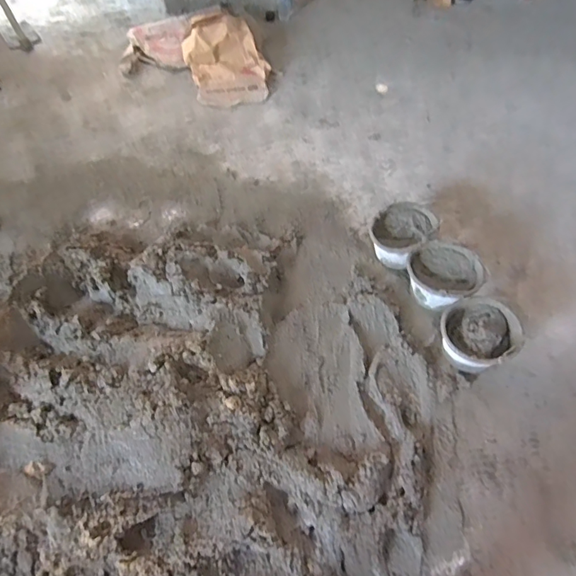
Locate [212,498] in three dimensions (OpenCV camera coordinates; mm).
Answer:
(-207, 577, 1266)

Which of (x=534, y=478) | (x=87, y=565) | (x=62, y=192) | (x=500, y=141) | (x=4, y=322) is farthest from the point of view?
(x=500, y=141)

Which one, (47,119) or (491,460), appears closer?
(491,460)

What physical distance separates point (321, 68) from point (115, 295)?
1.652m

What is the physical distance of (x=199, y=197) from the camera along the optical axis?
1.962 m

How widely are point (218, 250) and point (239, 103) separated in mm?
970

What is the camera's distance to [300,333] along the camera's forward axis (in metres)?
1.609

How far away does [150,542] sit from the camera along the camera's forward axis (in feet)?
3.978

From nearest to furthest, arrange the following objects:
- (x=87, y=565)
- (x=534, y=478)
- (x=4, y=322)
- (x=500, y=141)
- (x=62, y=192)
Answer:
(x=87, y=565) → (x=534, y=478) → (x=4, y=322) → (x=62, y=192) → (x=500, y=141)

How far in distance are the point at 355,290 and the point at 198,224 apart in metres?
0.691

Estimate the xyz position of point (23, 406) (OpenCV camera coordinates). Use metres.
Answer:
(-0.811, 0.364, 1.412)

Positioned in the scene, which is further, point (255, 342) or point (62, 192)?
point (62, 192)

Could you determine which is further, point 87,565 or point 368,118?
point 368,118

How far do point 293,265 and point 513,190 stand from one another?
1019 millimetres

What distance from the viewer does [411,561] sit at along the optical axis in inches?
48.27

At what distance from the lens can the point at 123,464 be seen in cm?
130.2

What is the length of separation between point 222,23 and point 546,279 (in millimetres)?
2061

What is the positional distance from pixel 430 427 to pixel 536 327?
0.543 metres

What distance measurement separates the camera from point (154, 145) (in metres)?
2.125

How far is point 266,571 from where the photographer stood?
1.208m

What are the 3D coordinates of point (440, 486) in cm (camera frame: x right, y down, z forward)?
(43.9, 57.3, 133.0)

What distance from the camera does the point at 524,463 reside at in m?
1.384

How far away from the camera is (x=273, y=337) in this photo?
5.145ft
